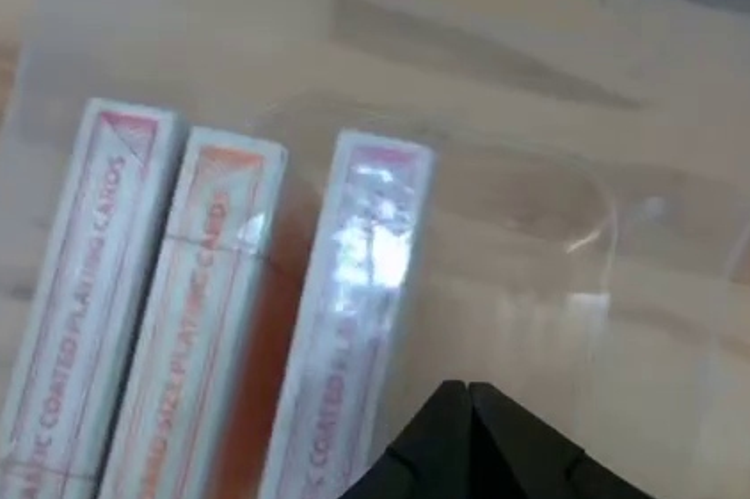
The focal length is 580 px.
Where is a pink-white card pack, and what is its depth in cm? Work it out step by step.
Location: (372, 213)
Opposite edges: (298, 322), (395, 343)
Span in the image = √((395 − 298)² + (343 − 322)²) = 99 px
True span ≈ 1.8 cm
Distance from the camera = focal length × true span / span in the image = 580 × 1.8 / 99 = 10.5 cm
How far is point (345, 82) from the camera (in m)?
0.182
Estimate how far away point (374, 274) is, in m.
0.108
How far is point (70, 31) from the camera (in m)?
0.182
